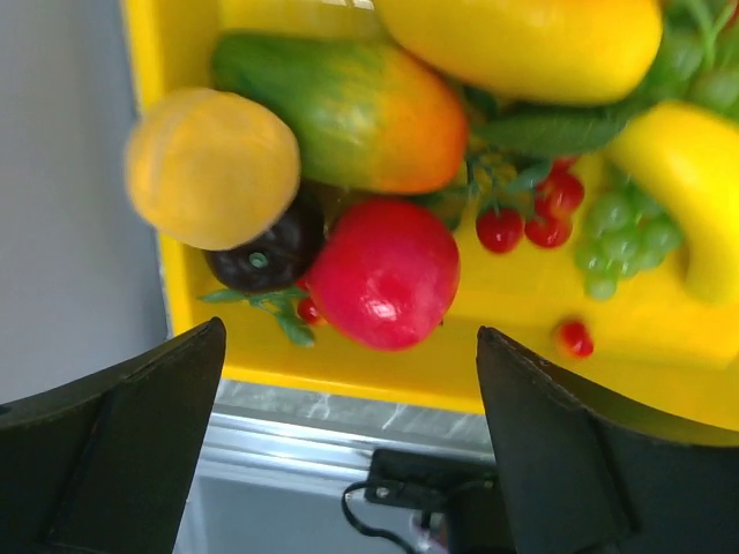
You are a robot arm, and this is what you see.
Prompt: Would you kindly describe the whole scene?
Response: A yellow tray holds an assortment of fruit, including a round red one, a green and orange oblong one, a dark purple one and several yellow ones, along with small red fruits and green grapes. Two dark gripper fingers reach in from the bottom corners. Outside the tray there are grey surfaces, a metallic strip and a black device with a cable.

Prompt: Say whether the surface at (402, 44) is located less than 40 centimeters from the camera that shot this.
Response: yes

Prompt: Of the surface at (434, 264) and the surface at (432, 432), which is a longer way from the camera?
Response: the surface at (432, 432)

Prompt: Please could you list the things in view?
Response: Yellow, red, dark purple and green-orange fruits, small red fruits, green grapes, leaves, a yellow tray, two gripper fingers, and a black device with a cable.

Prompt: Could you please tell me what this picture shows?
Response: It shows a yellow tray of colourful fruit, seen from above between the two dark fingers of a gripper.

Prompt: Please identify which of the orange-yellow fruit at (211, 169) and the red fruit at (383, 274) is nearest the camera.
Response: the orange-yellow fruit

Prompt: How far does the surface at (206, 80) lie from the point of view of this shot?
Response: 20.8 centimeters

